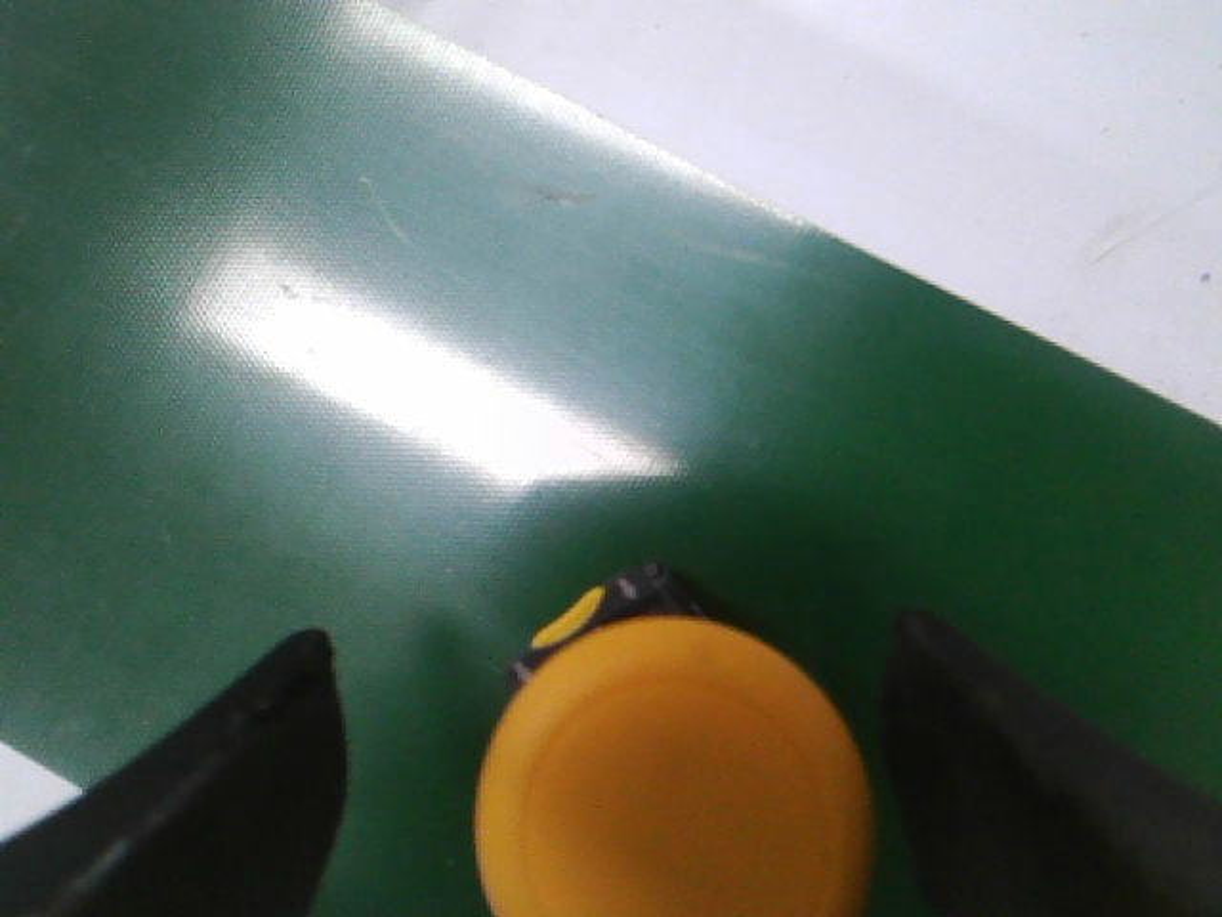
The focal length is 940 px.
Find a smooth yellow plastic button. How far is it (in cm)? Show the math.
Location: (673, 774)
Endpoints: (484, 767), (862, 767)
Size in pixels = 862 − 484 = 378 px
Physical size ≈ 4.1 cm
Depth = focal length × physical size ÷ size in pixels = 940 × 4.1 ÷ 378 = 10.2 cm
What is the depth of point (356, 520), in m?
0.167
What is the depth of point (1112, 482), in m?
0.165
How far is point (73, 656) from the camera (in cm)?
16.6
